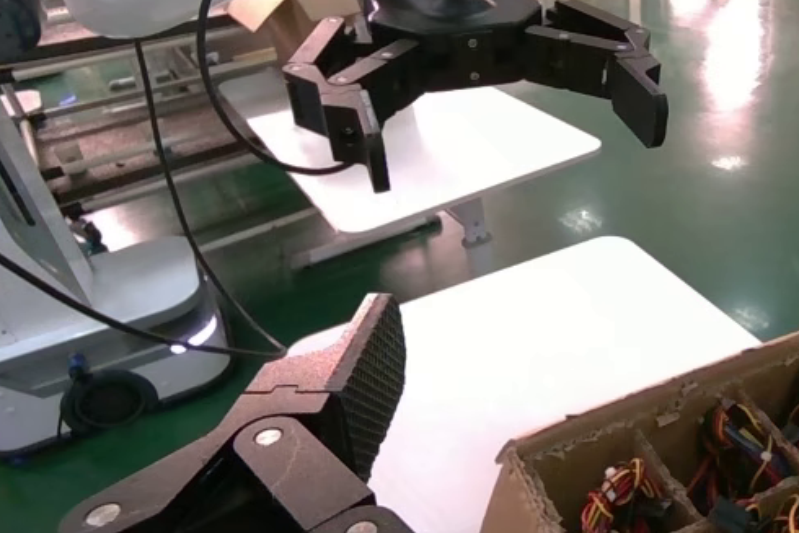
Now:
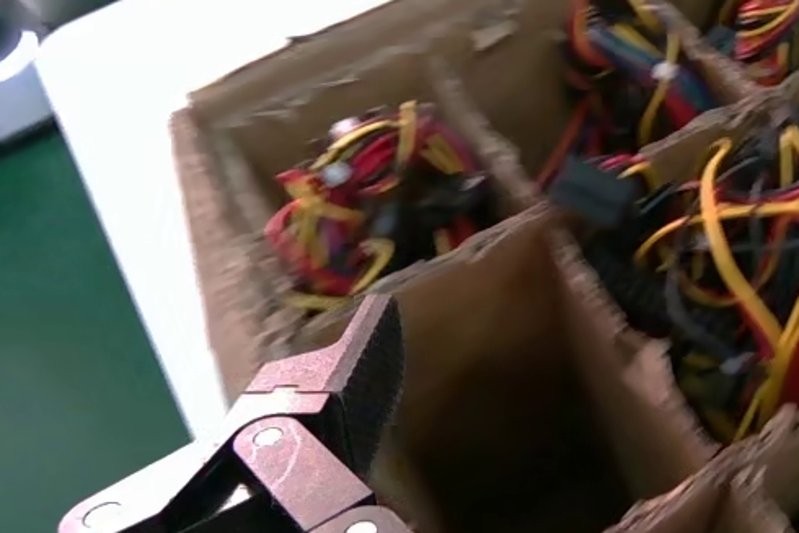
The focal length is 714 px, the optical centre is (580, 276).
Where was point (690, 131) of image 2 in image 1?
[779, 488]
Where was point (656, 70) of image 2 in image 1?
[762, 455]
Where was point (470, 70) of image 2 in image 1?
[652, 436]
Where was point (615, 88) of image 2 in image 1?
[736, 458]
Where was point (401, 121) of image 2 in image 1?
[635, 469]
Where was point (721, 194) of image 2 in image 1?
[798, 525]
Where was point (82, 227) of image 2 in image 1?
hidden
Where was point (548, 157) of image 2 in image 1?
[683, 487]
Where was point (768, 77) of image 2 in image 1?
out of view
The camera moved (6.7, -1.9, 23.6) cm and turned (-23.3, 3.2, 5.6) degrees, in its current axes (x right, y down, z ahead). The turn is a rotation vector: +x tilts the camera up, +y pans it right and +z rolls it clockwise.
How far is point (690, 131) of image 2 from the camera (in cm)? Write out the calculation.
Same point in image 1: (779, 488)
Lens distortion: small
With the camera's turn undone = (779, 488) rotated by (23.3, -3.2, -5.6) degrees = (736, 173)
Disparity in x = 736 - 690 = 46 px
Pixels from centre = 736 - 580 = 156 px
Depth = (focal length * move right - pixels from centre * move ahead) / disparity = (714 * 6.7 - 156 * 23.6) / 46 = (4783.8 - 3681.6) / 46 = 1102.2 / 46 = 24.0 cm
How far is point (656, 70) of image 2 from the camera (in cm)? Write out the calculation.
Same point in image 1: (762, 455)
Lens distortion: small
With the camera's turn undone = (762, 455) rotated by (23.3, -3.2, -5.6) degrees = (720, 144)
Disparity in y = 144 - 70 = 74 px
Pixels from centre = 144 - 276 = -132 px
Depth = (focal length * move down - pixels from centre * move ahead) / disparity = (714 * (-1.9) - (-132) * 23.6) / 74 = (-1356.6 - (-3115.2)) / 74 = 1758.6 / 74 = 23.8 cm
